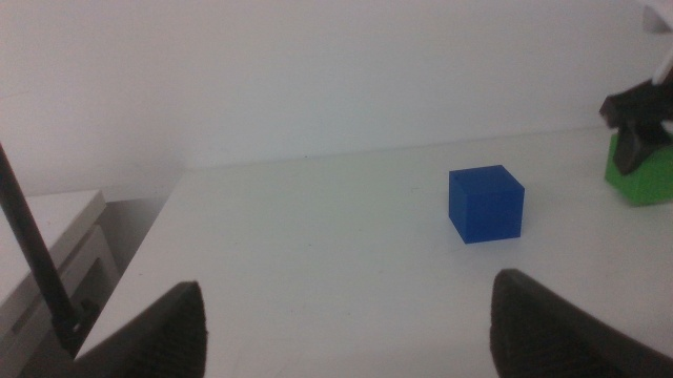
true width of the blue cube seen at (485, 189)	68 mm
estimated 3D distance, the thin dark rod seen at (59, 314) to the blue cube seen at (485, 189)	406 mm
